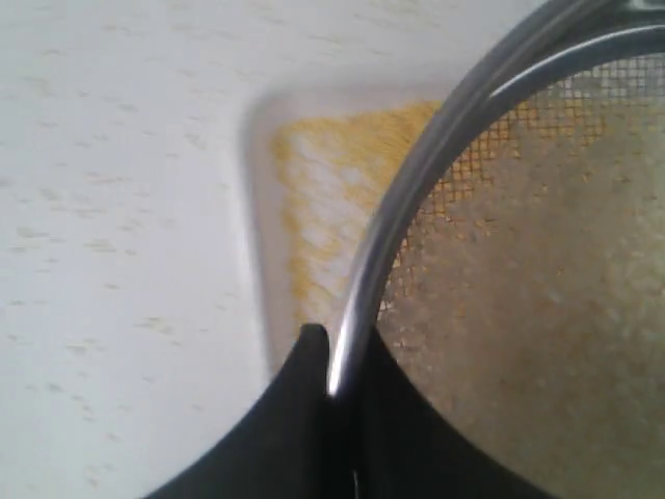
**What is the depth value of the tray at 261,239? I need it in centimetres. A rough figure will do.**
It's 22 cm away.

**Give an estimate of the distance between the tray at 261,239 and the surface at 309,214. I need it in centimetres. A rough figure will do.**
roughly 2 cm

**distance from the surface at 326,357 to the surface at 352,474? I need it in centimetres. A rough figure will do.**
Around 2 cm, point to point.

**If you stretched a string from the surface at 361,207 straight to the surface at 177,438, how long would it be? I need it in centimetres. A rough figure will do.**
Around 12 cm.

